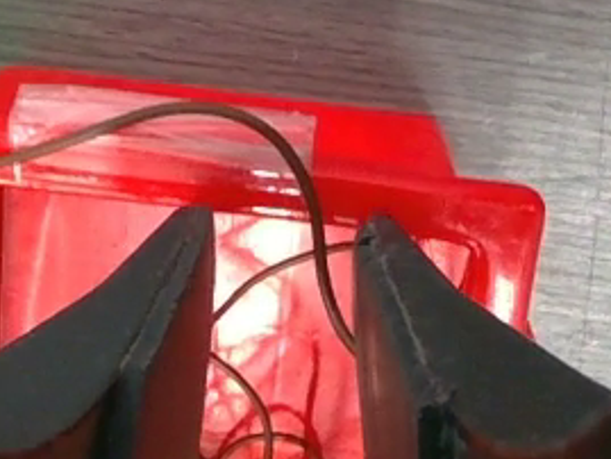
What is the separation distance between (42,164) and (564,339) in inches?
5.66

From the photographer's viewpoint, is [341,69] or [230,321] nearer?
[341,69]

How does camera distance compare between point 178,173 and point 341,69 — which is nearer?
point 178,173

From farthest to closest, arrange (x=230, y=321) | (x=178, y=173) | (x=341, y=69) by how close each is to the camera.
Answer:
(x=230, y=321), (x=341, y=69), (x=178, y=173)

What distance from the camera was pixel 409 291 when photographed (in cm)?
10.8

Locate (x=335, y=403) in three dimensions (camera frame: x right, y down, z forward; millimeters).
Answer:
(7, 42, 247)

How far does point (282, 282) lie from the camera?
236 millimetres

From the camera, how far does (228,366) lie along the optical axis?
0.242 m

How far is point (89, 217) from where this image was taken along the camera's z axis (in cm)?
23.3

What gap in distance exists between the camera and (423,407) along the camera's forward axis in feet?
0.253

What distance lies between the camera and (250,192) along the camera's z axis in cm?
14.7

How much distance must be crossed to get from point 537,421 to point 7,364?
0.150 feet

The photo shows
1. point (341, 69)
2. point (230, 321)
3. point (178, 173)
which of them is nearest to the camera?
point (178, 173)

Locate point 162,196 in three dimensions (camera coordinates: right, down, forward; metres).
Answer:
(-0.022, -0.005, 0.148)

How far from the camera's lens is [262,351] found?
0.798ft

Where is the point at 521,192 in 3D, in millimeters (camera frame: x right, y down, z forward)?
(33, -6, 149)

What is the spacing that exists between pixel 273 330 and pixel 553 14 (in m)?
0.099

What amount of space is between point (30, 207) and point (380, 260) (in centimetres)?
13.4

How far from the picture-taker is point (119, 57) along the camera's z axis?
0.221 meters

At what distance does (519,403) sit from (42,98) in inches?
3.89

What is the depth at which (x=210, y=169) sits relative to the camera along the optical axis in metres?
0.147
